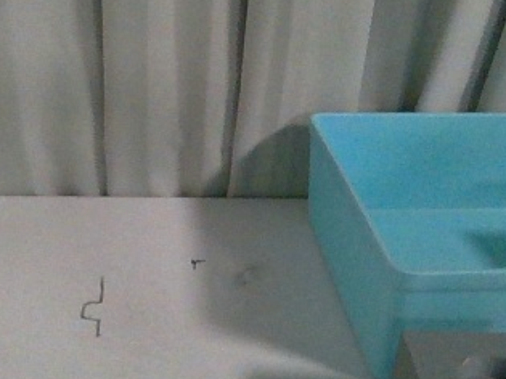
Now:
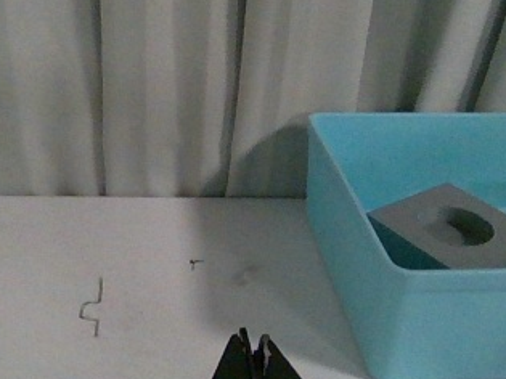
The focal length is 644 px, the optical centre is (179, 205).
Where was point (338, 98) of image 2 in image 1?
[339, 98]
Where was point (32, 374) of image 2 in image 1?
[33, 375]
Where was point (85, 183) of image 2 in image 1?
[87, 184]
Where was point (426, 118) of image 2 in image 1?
[428, 118]
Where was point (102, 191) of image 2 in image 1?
[103, 192]
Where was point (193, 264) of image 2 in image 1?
[194, 264]
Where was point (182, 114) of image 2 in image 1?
[183, 114]
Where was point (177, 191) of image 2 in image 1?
[179, 192]
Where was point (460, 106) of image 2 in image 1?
[461, 106]
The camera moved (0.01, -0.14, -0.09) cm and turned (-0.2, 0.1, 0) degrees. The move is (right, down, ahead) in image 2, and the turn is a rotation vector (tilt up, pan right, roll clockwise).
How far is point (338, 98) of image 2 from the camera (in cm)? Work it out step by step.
Match in image 1: (339, 98)
Lens distortion: small
Corrected for the turn = (339, 98) rotated by (0.2, -0.1, 0) degrees = (338, 96)
Shift in y = 96 − 98 = -2 px, too small to triangulate
Estimated depth ≈ 57.6 cm
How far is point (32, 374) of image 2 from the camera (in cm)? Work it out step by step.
Match in image 1: (33, 375)
Lens distortion: small
Corrected for the turn = (33, 375) rotated by (0.2, -0.1, 0) degrees = (32, 373)
Shift in y = 373 − 374 = -1 px, too small to triangulate
Estimated depth ≈ 44.2 cm
